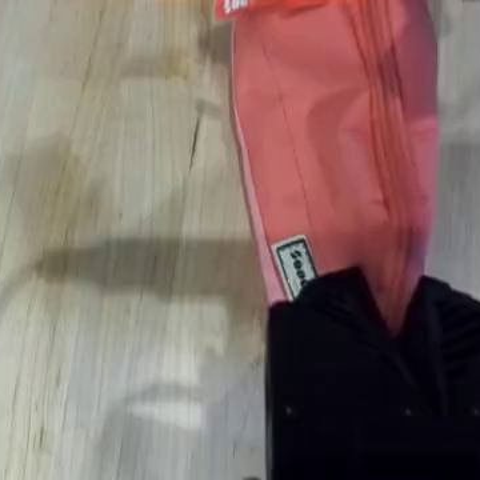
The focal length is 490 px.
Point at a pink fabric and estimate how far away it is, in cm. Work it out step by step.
Position in the image: (335, 147)
Opposite edges: (243, 163), (436, 163)
Size in pixels = 436 - 243 = 193 px
Real size ~ 8.0 cm
Depth = focal length * real size / size in pixels = 490 * 8.0 / 193 = 20.3 cm
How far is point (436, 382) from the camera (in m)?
0.14
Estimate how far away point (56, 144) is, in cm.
26.8
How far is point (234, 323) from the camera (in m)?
0.26
